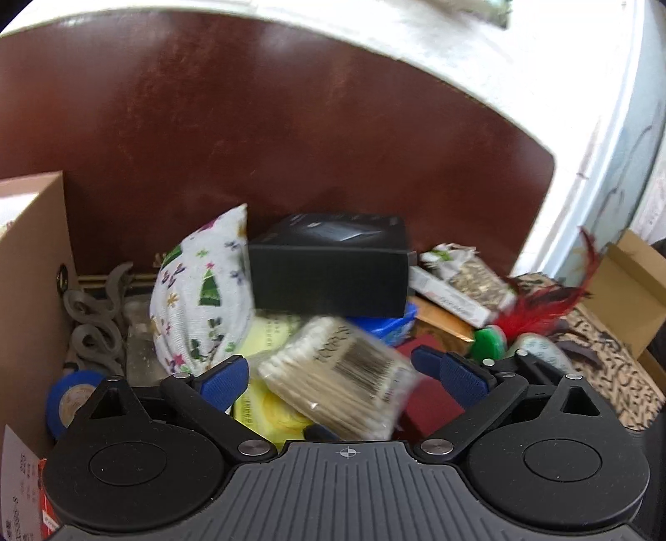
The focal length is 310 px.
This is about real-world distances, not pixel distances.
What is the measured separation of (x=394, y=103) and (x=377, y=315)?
7.58 inches

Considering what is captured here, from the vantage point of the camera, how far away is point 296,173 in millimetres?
250

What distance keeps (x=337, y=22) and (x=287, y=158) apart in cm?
13.6

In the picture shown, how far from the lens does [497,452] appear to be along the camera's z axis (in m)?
0.054

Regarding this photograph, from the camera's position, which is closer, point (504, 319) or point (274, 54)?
point (274, 54)

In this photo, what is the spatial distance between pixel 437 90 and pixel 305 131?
140 millimetres

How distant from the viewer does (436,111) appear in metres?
0.267

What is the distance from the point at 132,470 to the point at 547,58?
0.589 m

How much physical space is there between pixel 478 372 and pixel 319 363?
83 millimetres

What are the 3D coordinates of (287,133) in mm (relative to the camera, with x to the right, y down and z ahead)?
(-46, -119, 225)

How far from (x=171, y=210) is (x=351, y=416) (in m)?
0.203

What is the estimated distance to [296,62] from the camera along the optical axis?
7.57 inches

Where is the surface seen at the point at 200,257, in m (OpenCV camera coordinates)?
(-0.090, -0.015, 0.177)

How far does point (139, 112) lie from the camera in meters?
0.162

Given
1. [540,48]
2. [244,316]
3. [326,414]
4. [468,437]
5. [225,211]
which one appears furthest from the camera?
[540,48]

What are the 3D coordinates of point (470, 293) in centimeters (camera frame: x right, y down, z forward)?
(14.3, 1.2, 33.5)

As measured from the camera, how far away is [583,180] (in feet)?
1.729

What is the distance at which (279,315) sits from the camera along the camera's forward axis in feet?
0.703

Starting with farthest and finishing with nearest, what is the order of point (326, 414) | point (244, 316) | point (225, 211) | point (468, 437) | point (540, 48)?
point (540, 48) > point (225, 211) > point (244, 316) > point (326, 414) > point (468, 437)

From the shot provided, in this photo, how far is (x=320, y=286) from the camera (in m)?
0.185

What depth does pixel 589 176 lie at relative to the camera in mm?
519

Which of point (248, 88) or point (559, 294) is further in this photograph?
point (559, 294)
